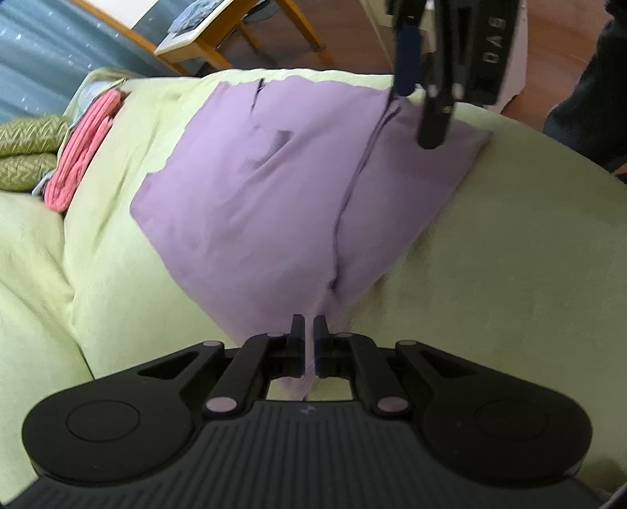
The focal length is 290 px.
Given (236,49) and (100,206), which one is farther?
(236,49)

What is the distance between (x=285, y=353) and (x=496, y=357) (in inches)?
5.49

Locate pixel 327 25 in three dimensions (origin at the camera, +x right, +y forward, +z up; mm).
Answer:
(92, 994, 989)

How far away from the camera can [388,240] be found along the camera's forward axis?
0.655ft

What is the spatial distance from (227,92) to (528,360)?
446 millimetres

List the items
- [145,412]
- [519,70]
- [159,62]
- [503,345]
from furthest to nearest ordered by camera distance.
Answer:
[159,62]
[519,70]
[503,345]
[145,412]

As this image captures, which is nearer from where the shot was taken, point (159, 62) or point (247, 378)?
point (247, 378)

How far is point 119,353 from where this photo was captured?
0.339 meters

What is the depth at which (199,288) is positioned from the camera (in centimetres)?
27.6

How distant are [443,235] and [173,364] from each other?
0.580 ft

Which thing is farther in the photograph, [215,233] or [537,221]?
[215,233]

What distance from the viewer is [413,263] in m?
0.188

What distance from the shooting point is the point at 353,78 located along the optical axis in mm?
256

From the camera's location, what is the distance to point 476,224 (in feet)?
0.570

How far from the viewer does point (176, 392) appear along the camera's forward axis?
0.060 metres

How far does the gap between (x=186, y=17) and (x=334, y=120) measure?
0.787 m

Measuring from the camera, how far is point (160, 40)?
3.502ft

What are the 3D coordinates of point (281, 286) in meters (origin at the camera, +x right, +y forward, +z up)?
(-0.020, 0.231, -0.028)

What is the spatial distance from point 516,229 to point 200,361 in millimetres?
198

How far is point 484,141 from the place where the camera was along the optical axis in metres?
0.180

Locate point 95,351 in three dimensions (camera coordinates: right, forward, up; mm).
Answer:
(-370, 388, -177)

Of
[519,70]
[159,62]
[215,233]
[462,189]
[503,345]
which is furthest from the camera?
[159,62]

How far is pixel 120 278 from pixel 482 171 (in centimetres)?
46.9
